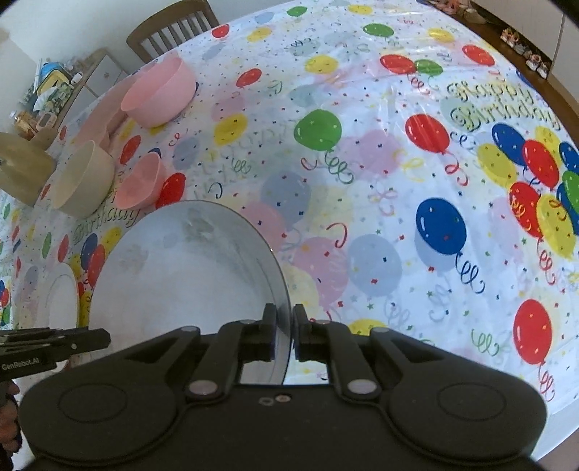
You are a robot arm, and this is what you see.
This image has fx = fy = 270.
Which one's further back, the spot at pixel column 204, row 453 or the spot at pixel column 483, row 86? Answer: spot at pixel column 483, row 86
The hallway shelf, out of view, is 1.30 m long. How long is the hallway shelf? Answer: The hallway shelf is 1.30 m long.
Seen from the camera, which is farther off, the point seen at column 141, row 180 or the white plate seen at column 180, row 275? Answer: point seen at column 141, row 180
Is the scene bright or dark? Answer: The scene is brightly and fairly evenly lit.
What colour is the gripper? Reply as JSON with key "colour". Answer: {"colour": "black"}
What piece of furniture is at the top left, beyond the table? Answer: A wooden chair
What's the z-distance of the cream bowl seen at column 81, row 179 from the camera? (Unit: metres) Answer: 0.267
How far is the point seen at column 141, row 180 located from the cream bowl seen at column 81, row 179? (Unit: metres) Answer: 0.090
